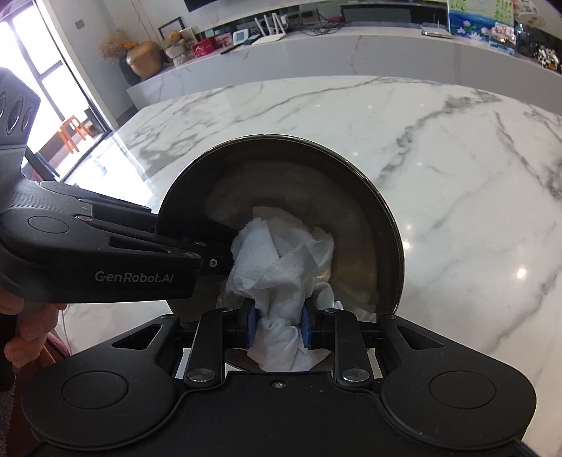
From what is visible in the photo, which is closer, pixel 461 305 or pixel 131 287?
pixel 131 287

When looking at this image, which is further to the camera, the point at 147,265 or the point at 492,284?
the point at 492,284

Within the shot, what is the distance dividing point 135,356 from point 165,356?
1.1cm

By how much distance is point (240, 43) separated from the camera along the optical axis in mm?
1386

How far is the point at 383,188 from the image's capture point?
23.0 cm

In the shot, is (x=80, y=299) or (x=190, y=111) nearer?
(x=80, y=299)

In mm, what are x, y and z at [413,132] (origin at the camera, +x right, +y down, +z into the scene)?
(160, -126, 269)

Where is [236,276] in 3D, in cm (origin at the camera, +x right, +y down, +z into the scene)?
(-2.0, 1.8, 12.2)

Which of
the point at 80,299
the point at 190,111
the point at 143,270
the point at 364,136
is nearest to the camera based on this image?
the point at 80,299

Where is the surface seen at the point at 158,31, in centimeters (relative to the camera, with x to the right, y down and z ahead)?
(-101.9, -172.8, 152.0)

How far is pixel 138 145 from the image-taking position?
1.576ft

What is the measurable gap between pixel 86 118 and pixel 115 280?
346.5 centimetres

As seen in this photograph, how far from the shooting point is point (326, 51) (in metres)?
1.113

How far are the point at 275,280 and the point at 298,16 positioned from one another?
5.621ft

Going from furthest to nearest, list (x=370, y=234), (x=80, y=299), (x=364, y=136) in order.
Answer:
(x=364, y=136)
(x=370, y=234)
(x=80, y=299)

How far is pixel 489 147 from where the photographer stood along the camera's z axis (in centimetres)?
22.3

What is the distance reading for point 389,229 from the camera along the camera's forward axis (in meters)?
0.098

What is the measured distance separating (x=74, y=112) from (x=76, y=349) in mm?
3369

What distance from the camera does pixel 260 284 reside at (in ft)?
0.373

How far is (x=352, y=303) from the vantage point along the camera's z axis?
0.124 metres

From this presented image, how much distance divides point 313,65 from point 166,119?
1.056 m

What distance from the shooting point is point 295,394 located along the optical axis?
2.02 inches

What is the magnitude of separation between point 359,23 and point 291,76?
0.554m
